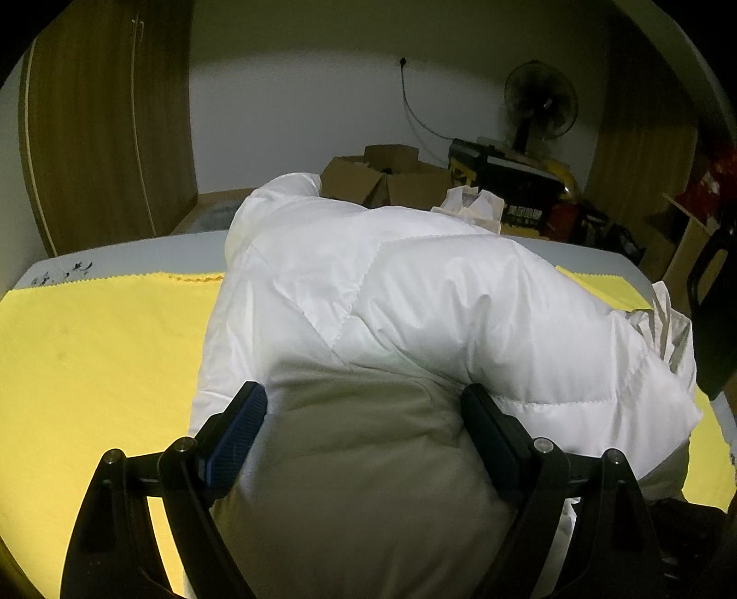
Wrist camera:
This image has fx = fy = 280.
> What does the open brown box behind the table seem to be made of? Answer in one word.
Cardboard
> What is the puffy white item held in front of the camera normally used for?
It is normally worn to keep a person warm.
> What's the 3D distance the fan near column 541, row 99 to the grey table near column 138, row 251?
Just about 1601 millimetres.
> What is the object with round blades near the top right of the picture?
An electric fan
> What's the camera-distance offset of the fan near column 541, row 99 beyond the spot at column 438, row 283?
The fan near column 541, row 99 is 752 millimetres farther back.
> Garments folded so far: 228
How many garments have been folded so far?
228 garments
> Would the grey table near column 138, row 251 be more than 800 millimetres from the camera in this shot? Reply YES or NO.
NO
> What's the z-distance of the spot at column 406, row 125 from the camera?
It's about 1286 millimetres away.
